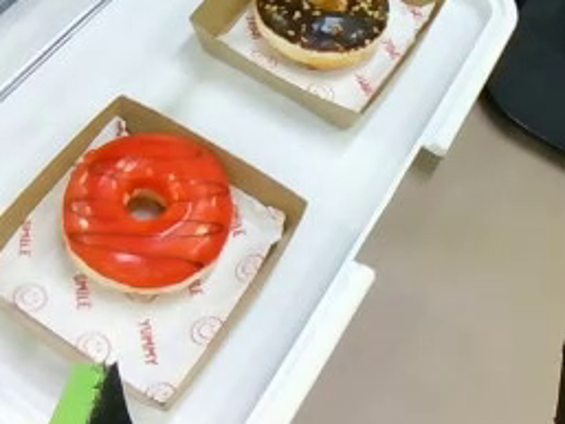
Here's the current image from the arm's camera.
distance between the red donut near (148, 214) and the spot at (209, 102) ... 0.102m
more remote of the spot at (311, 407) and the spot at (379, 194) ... The spot at (379, 194)
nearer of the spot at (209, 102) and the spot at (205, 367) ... The spot at (205, 367)
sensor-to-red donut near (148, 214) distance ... 0.432m
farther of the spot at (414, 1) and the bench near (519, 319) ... The spot at (414, 1)
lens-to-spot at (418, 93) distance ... 0.531m
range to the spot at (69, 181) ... 0.422m
